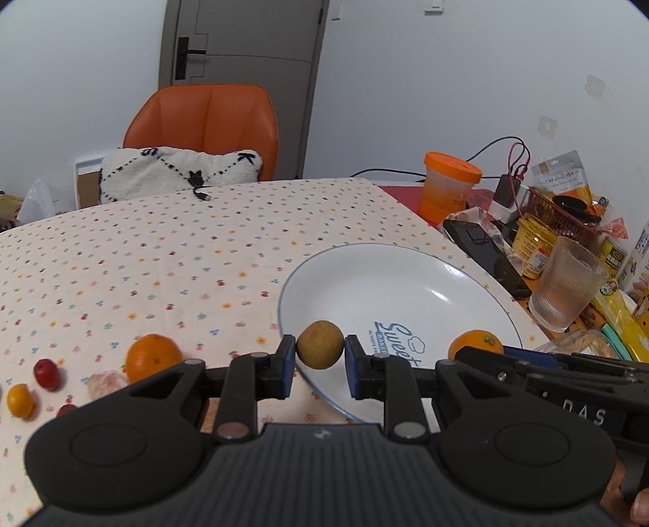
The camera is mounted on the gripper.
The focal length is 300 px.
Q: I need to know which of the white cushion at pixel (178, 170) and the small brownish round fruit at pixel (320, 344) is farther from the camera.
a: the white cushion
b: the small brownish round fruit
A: a: the white cushion
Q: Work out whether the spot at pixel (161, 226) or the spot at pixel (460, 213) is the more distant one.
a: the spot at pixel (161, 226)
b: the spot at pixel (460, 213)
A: b: the spot at pixel (460, 213)
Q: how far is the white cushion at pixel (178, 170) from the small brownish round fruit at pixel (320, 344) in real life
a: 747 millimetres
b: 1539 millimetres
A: a: 747 millimetres
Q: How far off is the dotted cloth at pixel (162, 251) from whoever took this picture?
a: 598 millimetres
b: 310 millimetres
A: b: 310 millimetres
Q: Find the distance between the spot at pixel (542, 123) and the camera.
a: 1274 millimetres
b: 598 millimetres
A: b: 598 millimetres
